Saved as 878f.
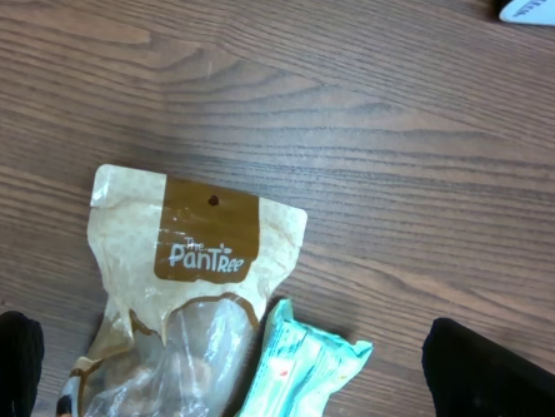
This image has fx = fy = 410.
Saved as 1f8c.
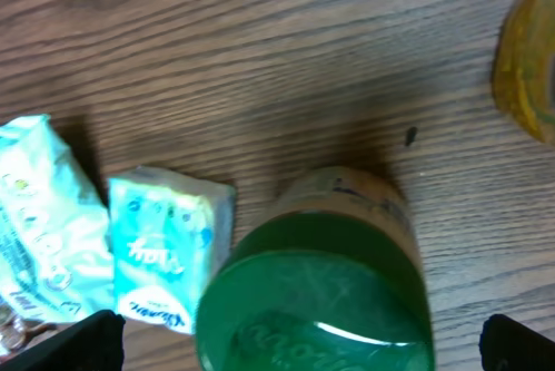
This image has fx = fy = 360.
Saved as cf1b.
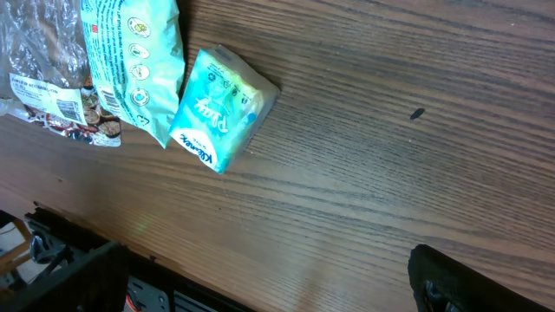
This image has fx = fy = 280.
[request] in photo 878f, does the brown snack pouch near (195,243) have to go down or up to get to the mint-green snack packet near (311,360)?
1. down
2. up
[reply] 1.
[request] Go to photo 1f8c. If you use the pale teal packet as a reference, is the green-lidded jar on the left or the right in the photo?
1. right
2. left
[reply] 1.
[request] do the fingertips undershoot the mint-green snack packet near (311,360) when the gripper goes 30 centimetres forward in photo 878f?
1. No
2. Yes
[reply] 1.
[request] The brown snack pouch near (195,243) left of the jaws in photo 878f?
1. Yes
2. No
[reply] 1.
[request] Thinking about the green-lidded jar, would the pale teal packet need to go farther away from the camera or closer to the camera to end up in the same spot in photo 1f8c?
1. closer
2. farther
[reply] 1.
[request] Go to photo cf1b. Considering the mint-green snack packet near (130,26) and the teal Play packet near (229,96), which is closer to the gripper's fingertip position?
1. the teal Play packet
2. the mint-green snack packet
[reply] 1.
